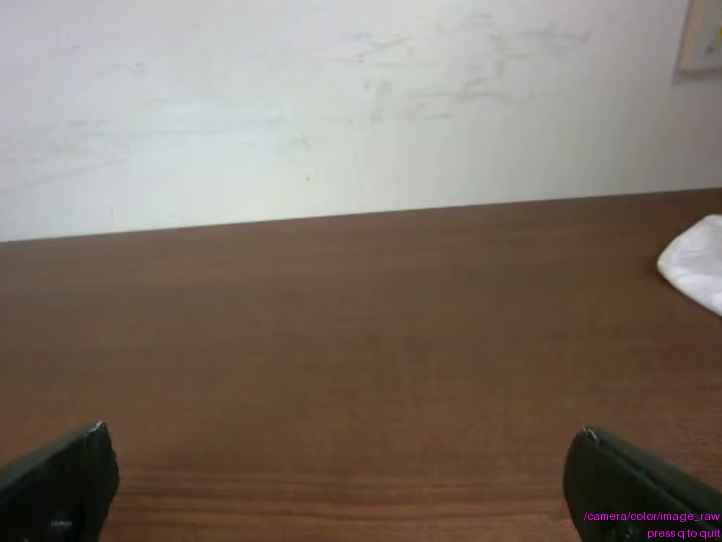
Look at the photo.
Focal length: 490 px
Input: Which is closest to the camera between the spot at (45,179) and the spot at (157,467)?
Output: That would be the spot at (157,467).
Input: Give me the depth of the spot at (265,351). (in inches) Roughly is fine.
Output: Maybe 16 in.
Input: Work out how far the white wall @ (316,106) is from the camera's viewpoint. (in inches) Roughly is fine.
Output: Approximately 22 in.
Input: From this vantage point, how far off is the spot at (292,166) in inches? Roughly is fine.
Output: Looks like 24 in.
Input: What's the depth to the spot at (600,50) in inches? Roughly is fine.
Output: About 21 in from the camera.
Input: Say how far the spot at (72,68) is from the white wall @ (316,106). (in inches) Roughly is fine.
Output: Just about 11 in.
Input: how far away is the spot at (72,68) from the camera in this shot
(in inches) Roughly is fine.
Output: The camera is 21 in from the spot at (72,68).
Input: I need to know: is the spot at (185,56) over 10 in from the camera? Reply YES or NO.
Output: YES
